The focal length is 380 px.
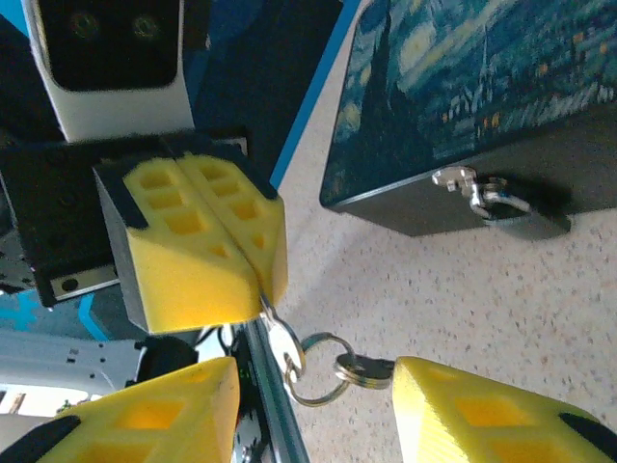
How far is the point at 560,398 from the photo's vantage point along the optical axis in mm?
180

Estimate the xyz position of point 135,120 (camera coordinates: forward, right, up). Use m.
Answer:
(0.144, -0.067, 0.044)

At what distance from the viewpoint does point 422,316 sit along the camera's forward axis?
0.895ft

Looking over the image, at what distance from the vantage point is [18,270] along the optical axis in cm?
22.7

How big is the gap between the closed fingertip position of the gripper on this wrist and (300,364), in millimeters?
6

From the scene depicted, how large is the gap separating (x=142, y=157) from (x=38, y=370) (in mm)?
369

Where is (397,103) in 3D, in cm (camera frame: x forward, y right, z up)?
(22.5, 5.2, 7.9)

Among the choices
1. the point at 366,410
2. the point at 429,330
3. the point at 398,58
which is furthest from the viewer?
the point at 366,410

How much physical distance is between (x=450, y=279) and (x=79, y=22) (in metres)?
0.24

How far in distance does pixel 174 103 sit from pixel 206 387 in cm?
11.6

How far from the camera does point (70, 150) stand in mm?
129

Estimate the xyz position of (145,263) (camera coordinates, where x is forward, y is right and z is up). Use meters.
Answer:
(0.102, -0.045, -0.008)

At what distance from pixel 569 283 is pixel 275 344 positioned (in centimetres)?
16.8

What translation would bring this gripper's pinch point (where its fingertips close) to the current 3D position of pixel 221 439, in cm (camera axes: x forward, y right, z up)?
(-1.5, -2.0, -0.8)

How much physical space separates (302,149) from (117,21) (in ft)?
1.59

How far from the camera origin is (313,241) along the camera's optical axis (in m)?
0.47

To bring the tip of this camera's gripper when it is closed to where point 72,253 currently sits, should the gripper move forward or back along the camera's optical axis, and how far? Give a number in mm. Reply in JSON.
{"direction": "forward", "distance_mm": 49}

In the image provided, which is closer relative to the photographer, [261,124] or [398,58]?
[398,58]

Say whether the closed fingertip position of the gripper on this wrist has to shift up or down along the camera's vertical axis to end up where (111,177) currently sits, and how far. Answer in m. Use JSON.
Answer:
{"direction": "up", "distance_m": 0.052}

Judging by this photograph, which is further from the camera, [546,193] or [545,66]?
[546,193]

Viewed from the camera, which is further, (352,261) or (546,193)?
(352,261)

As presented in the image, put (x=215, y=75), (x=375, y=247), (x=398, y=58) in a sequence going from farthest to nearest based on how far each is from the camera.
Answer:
1. (x=215, y=75)
2. (x=375, y=247)
3. (x=398, y=58)

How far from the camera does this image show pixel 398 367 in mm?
88

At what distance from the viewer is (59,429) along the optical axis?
60 mm

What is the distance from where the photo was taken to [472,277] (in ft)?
0.80

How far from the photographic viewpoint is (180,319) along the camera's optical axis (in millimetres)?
107
